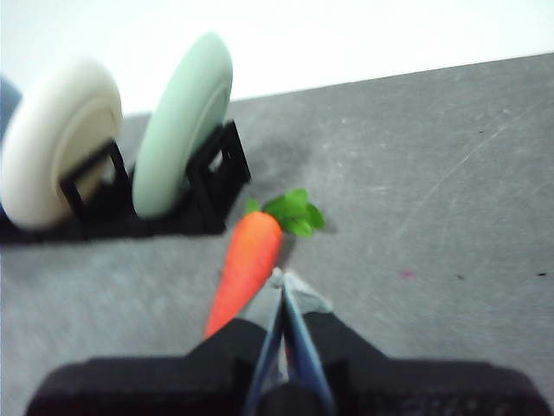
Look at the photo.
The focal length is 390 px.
### What distance lies between the carrot at column 254, row 246 and the tips of the gripper?
187 millimeters

### Left/right offset of the plate at column 193, row 104 with respect to the end effector?
76 millimeters to the left

### How far does the hand have to reach forward to get level with the plate at column 193, row 104?
227 millimeters

